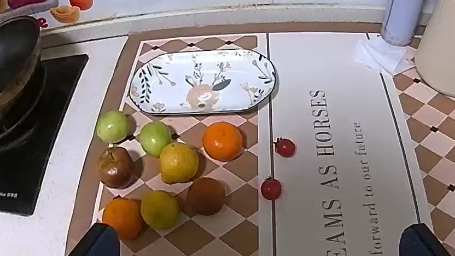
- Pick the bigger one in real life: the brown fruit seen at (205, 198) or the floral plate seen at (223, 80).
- The floral plate
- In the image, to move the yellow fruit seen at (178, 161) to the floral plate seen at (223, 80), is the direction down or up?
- Up
